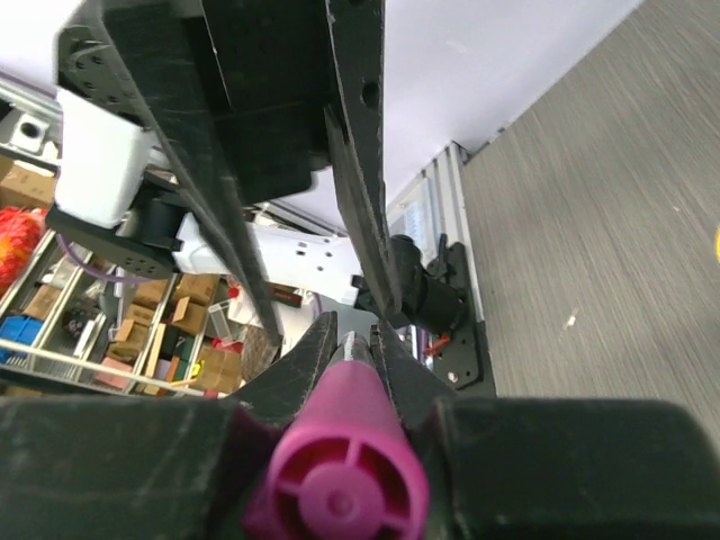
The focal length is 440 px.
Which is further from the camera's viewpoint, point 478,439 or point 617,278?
point 617,278

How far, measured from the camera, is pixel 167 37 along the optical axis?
132 millimetres

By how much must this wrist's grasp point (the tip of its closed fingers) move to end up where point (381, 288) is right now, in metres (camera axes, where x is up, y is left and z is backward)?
(0.011, -0.010, -0.016)

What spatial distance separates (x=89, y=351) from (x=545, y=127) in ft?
9.961

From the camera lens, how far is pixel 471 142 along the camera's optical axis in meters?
0.713

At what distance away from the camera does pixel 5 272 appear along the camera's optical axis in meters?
2.653

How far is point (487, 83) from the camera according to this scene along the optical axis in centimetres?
63.0

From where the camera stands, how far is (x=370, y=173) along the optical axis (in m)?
0.159

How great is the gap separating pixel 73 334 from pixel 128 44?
127.33 inches

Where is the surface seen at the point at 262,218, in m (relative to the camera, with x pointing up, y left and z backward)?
(0.094, 0.183, -0.817)

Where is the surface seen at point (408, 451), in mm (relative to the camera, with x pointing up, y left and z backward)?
(-20, -5, -48)

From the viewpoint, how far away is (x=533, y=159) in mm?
533

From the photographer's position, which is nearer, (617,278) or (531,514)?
(531,514)

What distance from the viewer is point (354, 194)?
16.1 cm

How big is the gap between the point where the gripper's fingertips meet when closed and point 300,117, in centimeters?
9.0

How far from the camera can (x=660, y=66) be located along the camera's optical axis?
0.424 m

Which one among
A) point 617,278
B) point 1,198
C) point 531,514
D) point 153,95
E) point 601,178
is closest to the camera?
point 531,514

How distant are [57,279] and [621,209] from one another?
3.301m

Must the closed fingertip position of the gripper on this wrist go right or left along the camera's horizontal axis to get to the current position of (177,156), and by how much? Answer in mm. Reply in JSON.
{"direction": "left", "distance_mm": 58}

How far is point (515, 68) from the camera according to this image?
60.9 cm

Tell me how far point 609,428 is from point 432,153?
0.741 metres

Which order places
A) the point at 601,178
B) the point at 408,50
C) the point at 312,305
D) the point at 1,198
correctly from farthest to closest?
the point at 1,198 > the point at 312,305 > the point at 408,50 > the point at 601,178

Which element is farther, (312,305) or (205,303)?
(205,303)

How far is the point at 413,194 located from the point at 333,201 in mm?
151

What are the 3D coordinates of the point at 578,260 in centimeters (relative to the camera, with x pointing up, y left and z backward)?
(0.9, -21.0, -42.3)

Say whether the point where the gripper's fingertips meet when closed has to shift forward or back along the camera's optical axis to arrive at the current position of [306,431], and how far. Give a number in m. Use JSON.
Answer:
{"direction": "back", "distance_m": 0.100}

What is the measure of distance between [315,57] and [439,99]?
54.0 cm
